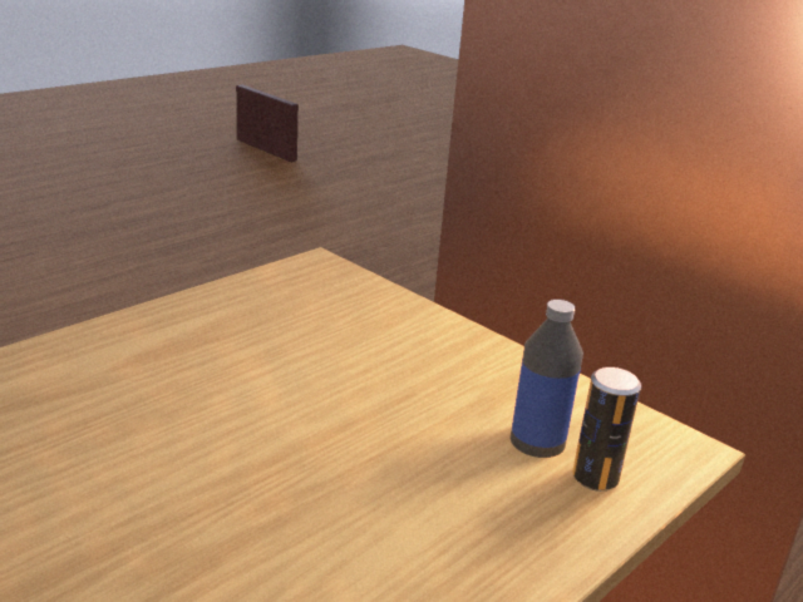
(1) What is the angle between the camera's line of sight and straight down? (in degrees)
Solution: 63
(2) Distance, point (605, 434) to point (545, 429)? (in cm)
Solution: 8.7
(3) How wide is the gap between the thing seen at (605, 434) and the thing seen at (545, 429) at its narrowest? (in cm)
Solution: 2.8
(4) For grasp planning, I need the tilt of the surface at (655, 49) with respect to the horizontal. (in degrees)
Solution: 90
